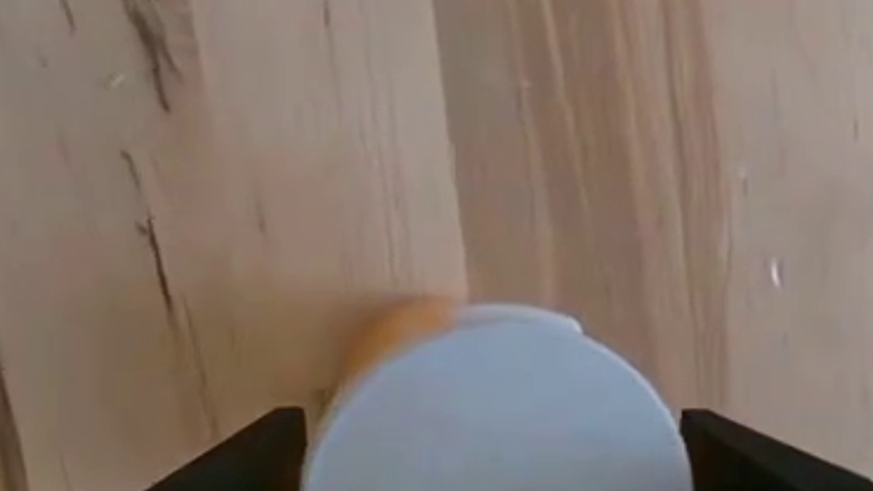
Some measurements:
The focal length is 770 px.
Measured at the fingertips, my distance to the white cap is 0.9 inches.
